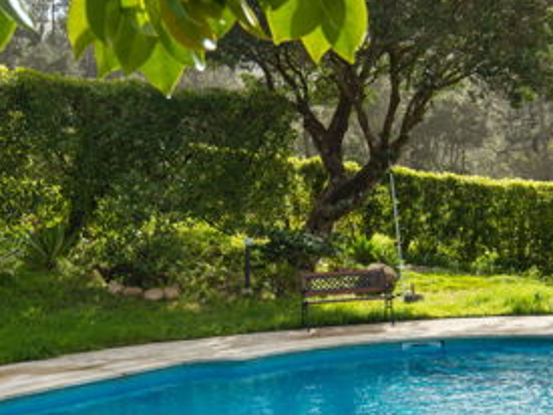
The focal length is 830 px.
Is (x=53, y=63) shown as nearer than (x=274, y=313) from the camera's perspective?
No

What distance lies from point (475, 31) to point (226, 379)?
307 inches

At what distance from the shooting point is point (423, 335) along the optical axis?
11993 millimetres

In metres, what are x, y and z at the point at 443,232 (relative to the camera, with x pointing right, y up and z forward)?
(4.08, -0.66, 21.83)

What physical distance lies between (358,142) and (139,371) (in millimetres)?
38808

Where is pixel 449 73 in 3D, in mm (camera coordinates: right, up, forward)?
(3093, 2438, 16136)

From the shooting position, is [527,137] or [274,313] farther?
[527,137]

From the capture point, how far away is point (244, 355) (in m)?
10.3

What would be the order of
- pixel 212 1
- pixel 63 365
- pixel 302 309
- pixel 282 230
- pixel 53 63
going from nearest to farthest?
1. pixel 212 1
2. pixel 63 365
3. pixel 302 309
4. pixel 282 230
5. pixel 53 63

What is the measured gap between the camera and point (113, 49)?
0.76m

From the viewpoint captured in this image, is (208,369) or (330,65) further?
(330,65)

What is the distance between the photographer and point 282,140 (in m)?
15.8

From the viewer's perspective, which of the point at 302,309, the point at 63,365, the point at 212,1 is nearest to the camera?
the point at 212,1

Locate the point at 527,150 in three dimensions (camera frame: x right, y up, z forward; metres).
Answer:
(15.86, 3.61, 57.18)

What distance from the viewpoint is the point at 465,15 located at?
48.2ft

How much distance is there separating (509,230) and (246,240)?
9.19 meters

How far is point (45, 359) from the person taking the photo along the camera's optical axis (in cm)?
987

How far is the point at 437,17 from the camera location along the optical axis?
14.5m

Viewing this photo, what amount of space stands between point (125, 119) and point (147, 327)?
3944 mm

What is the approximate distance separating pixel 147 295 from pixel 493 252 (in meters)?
11.1

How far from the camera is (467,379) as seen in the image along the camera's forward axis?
33.9 feet

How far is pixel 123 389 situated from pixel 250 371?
1.82m

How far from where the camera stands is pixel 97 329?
1131 cm
